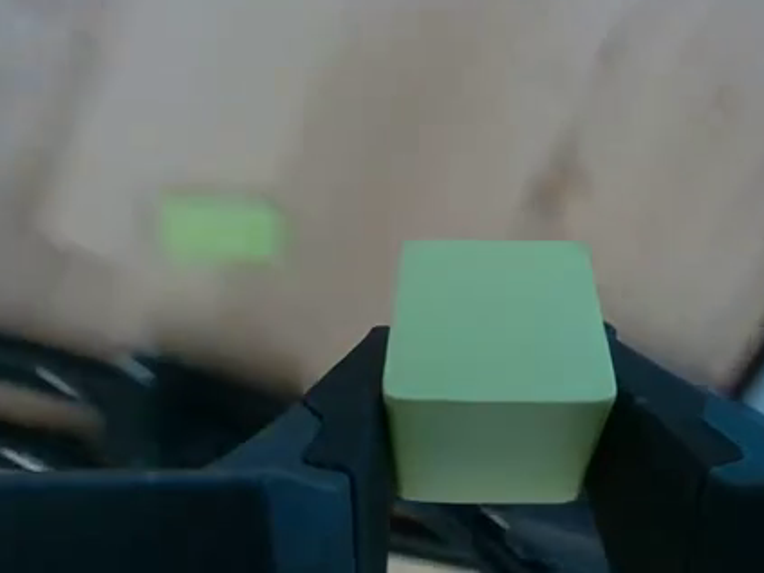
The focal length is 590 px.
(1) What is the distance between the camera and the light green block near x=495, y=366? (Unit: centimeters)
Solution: 8 cm
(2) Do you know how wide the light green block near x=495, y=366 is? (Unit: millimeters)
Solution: 32 mm
